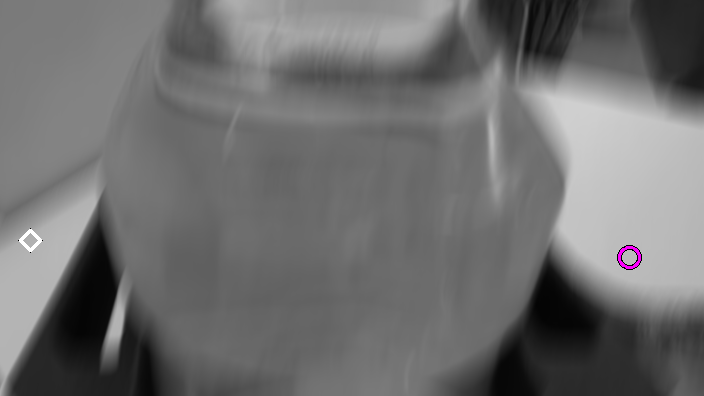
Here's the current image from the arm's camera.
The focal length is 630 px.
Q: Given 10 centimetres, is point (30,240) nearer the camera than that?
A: nope
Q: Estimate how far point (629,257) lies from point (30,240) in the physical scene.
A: 27.3 centimetres
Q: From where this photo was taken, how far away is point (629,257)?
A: 30.3 centimetres
